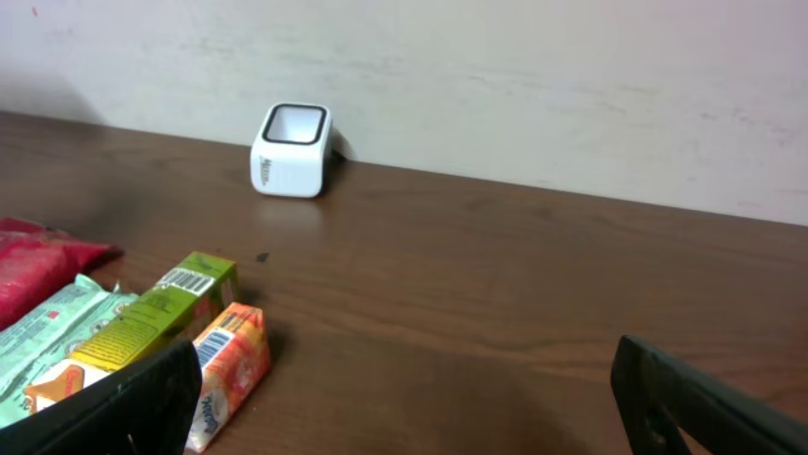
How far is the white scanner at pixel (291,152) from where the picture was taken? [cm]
48.5

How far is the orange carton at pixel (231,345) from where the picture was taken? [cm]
23.9

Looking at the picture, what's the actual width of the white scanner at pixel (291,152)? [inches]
3.6

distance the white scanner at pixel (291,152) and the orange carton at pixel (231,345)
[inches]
11.5

